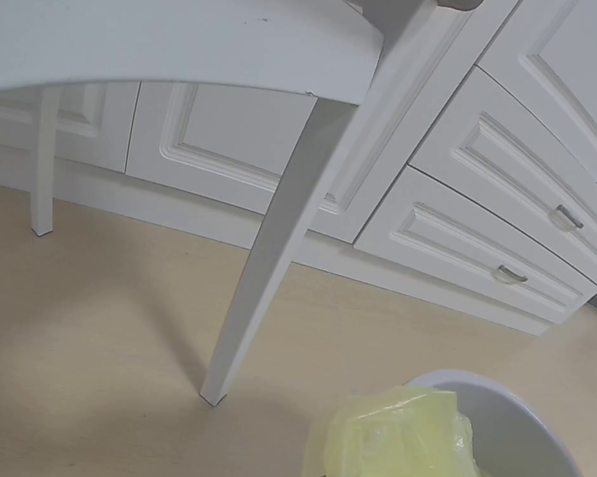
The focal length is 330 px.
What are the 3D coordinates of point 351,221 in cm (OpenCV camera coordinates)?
(9.2, -3.2, 57.9)

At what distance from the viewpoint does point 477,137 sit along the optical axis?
0.49m

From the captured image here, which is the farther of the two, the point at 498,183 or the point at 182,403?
the point at 498,183

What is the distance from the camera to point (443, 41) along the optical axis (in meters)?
0.41

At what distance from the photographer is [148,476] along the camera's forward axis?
0.853ft

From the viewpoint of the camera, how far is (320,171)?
19.9 cm

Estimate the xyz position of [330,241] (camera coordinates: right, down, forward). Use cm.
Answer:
(5.8, 0.4, 61.2)

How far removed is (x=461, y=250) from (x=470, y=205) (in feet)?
0.36

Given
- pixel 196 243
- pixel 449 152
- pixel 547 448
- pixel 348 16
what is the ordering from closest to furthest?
pixel 348 16 → pixel 547 448 → pixel 449 152 → pixel 196 243

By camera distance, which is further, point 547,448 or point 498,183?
point 498,183

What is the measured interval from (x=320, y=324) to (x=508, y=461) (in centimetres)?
36.5

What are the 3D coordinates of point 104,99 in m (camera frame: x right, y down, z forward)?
(-0.270, -0.202, 0.429)

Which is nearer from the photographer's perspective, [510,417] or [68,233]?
[510,417]

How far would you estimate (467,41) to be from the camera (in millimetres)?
403

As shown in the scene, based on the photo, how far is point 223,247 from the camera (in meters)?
0.60

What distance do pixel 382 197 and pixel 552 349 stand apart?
0.89m

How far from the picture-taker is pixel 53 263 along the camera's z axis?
16.55 inches

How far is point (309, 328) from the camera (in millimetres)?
519

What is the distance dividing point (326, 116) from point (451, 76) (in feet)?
1.18

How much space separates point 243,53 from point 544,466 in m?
0.33

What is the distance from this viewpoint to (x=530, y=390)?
630mm

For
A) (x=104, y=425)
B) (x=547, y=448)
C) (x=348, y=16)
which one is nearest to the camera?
(x=348, y=16)

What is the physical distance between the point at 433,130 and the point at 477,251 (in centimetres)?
29.5
